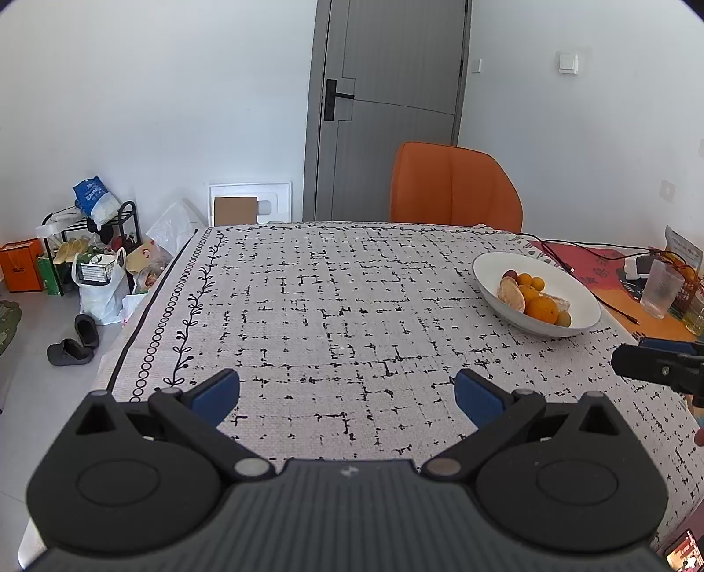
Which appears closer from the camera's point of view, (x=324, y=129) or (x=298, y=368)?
(x=298, y=368)

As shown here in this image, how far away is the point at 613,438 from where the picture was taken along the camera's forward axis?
0.055 metres

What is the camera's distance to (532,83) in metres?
1.039

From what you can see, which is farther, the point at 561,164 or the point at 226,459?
the point at 561,164

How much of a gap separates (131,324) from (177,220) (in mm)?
1390

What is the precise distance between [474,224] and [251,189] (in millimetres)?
1212

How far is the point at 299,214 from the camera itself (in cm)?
181.1

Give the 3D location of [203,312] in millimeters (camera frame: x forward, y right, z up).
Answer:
(345, -165, -21)

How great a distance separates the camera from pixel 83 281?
128.3cm

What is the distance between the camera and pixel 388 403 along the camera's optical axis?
269 mm

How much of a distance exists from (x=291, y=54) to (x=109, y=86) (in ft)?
3.415

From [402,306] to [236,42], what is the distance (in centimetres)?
168.0

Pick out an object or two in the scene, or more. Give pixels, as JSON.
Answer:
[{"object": "clear plastic cup", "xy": [659, 288]}]

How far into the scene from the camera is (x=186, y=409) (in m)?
0.078

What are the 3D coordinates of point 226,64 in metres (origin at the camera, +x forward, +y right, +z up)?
(1.297, -0.634, 1.179)

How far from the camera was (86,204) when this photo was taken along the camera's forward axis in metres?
1.278

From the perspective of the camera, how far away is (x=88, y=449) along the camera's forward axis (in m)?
0.050

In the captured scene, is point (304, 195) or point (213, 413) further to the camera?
point (304, 195)
